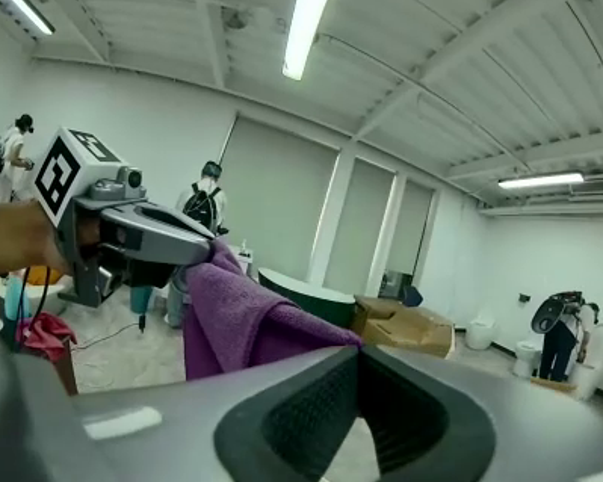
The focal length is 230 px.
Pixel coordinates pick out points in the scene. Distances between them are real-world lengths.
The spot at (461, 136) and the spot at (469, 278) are 9.7 ft apart.
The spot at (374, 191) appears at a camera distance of 11.6 ft.
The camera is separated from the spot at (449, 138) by 8.1 ft.
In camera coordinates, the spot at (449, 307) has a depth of 12.3 ft.
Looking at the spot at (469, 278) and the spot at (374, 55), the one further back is the spot at (469, 278).
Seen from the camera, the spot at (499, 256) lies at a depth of 11.1 ft.
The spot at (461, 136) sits 7.6 ft from the camera.
